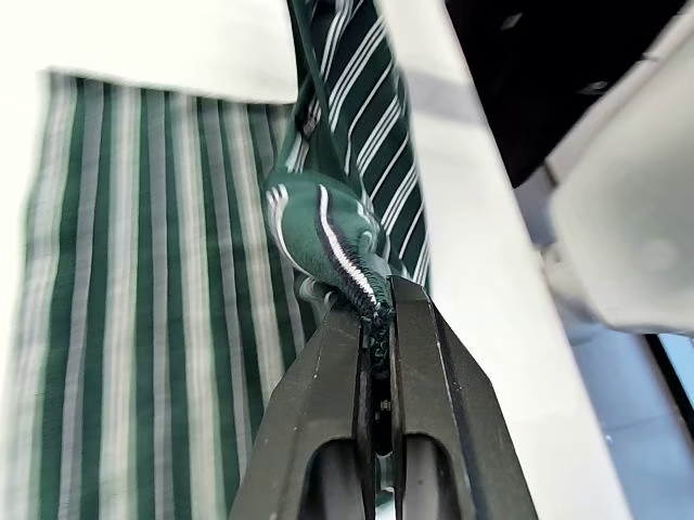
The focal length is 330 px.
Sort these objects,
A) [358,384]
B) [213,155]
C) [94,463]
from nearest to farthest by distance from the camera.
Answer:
[358,384]
[94,463]
[213,155]

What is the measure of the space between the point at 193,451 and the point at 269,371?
0.052 m

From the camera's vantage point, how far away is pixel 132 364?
17.3 centimetres

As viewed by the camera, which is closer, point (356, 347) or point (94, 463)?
point (356, 347)

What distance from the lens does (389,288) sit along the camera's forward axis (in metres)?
0.081

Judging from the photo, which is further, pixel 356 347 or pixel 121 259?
pixel 121 259

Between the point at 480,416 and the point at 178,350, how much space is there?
175 mm

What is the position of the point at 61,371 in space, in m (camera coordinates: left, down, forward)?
(0.147, 0.046, 0.161)

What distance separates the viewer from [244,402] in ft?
0.592

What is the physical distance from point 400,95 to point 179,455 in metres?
0.205

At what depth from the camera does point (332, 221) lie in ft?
0.290

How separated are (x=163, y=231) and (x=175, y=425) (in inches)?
4.57

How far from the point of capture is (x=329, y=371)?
2.48 inches

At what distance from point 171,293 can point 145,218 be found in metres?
0.054

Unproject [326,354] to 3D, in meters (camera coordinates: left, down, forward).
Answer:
(0.007, 0.016, 0.066)

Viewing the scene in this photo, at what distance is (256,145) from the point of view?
0.250 m

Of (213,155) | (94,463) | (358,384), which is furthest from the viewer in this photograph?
(213,155)

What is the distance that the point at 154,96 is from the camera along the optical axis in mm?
241

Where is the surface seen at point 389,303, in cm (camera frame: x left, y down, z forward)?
(-0.7, 0.6, 7.4)

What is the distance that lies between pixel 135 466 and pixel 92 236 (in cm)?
12.9

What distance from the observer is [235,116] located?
255 millimetres

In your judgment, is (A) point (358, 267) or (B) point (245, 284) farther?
(B) point (245, 284)

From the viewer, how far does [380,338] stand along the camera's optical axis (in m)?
0.073
